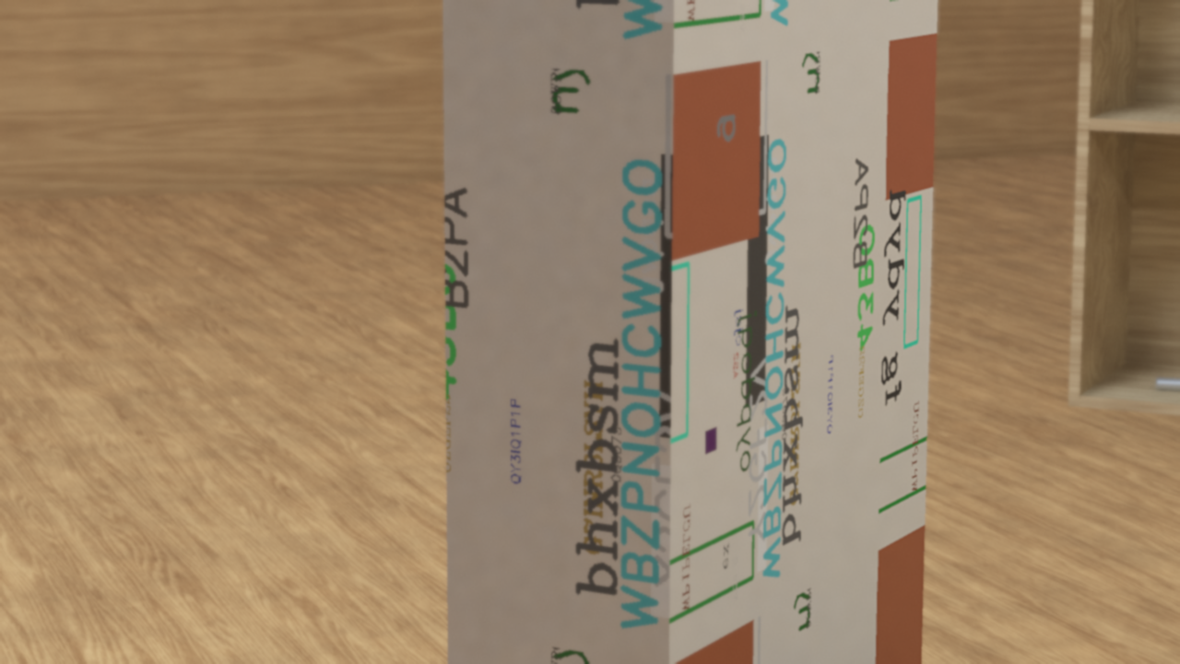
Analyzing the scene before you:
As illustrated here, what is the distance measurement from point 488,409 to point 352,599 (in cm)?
136.7

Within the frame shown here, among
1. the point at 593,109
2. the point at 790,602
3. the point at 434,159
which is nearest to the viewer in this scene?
the point at 593,109

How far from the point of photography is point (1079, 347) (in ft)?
7.752

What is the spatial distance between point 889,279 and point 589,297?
0.081m

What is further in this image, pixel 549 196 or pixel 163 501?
pixel 163 501

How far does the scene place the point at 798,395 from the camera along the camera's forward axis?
440mm

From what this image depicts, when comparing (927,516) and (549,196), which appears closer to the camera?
(549,196)

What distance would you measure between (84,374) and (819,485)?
2.114 meters

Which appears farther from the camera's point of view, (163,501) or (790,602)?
(163,501)

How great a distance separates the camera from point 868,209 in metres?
0.458

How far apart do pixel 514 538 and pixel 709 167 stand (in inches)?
2.52

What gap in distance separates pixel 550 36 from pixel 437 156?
351.1 centimetres

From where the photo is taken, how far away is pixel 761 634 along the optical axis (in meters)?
0.435

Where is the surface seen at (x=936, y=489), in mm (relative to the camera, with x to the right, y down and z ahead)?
(261, 119, 2071)

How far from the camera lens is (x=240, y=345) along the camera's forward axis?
265.1 centimetres

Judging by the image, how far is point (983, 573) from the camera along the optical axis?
1.835 m

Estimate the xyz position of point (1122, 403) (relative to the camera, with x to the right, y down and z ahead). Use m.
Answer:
(0.457, 0.061, 2.355)

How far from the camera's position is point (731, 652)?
1.399 feet

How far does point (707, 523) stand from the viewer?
1.361 feet

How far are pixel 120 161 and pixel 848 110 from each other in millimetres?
3371

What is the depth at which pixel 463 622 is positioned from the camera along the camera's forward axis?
42.5 centimetres

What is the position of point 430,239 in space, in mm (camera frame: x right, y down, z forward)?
(-194, -113, 3352)

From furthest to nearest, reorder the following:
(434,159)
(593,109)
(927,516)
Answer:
(434,159), (927,516), (593,109)
